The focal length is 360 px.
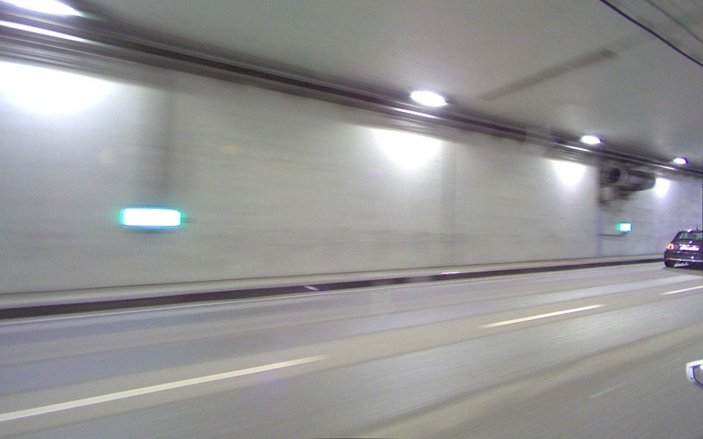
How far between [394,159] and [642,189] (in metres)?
16.0

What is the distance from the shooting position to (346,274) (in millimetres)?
8353

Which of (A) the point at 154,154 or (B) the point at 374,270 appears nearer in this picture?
(A) the point at 154,154

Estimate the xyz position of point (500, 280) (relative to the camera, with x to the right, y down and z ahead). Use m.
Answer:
(3.68, 1.40, 9.07)

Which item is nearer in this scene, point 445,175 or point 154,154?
point 154,154

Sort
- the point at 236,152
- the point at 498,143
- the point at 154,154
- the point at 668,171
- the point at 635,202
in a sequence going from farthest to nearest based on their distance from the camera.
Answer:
the point at 668,171
the point at 635,202
the point at 498,143
the point at 236,152
the point at 154,154

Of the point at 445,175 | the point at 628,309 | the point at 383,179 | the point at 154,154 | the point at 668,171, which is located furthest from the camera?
the point at 668,171

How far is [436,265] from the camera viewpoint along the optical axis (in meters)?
10.2

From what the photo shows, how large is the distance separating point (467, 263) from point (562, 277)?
2.51 meters

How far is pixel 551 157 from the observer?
47.6 feet

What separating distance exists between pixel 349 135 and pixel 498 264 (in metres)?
5.91

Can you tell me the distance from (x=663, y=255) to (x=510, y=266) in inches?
271

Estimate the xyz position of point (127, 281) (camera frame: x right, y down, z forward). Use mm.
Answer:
(-4399, 1110, 7000)

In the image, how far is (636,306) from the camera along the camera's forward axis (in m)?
6.47

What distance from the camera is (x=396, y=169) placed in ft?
34.6

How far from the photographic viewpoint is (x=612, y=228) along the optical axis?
55.3ft

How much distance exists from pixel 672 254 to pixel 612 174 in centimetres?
486

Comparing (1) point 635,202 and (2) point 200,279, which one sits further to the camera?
(1) point 635,202

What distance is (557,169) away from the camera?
14752 millimetres

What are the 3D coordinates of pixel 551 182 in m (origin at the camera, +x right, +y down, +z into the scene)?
(7.96, -1.53, 14.53)

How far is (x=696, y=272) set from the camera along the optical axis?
11.2 m

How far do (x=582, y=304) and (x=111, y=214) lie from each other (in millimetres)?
9075

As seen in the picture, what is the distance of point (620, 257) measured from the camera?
584 inches
